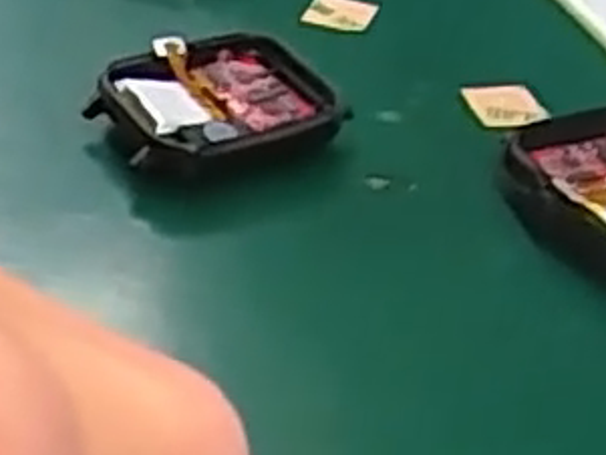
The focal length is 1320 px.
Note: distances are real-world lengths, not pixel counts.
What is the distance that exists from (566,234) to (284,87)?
2.62 inches

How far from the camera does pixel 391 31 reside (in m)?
0.31

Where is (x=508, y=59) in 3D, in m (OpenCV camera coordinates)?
(0.046, -0.038, 0.299)

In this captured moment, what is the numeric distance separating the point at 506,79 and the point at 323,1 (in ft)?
0.17

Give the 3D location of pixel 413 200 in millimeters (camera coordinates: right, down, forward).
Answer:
(22, -5, 262)

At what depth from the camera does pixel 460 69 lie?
0.30m

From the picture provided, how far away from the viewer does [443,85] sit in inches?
11.66

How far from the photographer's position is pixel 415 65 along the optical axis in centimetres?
30.4

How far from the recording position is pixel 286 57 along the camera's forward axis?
10.93 inches

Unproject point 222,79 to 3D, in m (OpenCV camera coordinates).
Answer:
(-0.017, -0.031, 0.274)

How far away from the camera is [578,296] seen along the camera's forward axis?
24.6 centimetres

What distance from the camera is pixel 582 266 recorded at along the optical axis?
24.5cm

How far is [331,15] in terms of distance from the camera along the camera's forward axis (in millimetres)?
318

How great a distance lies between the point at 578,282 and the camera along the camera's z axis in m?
0.25
